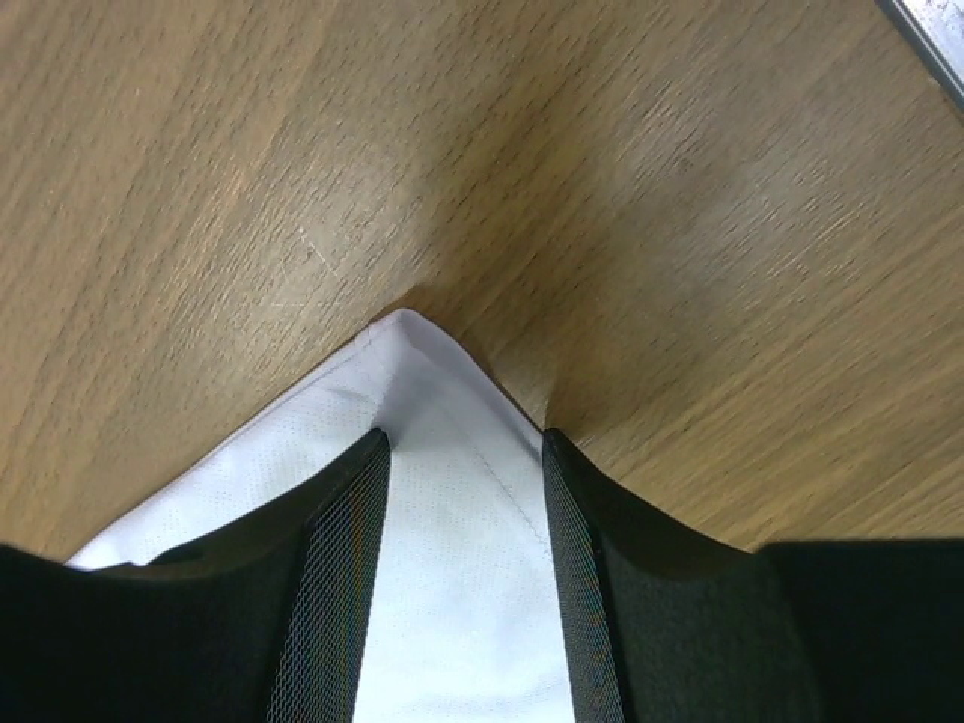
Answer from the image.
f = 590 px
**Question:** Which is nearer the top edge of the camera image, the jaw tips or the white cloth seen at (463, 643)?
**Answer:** The jaw tips are closer to the top edge than the white cloth seen at (463, 643).

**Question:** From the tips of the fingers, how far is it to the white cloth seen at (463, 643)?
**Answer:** It's 85 mm.

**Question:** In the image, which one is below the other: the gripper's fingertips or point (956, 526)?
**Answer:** In the image, point (956, 526) is below the gripper's fingertips.

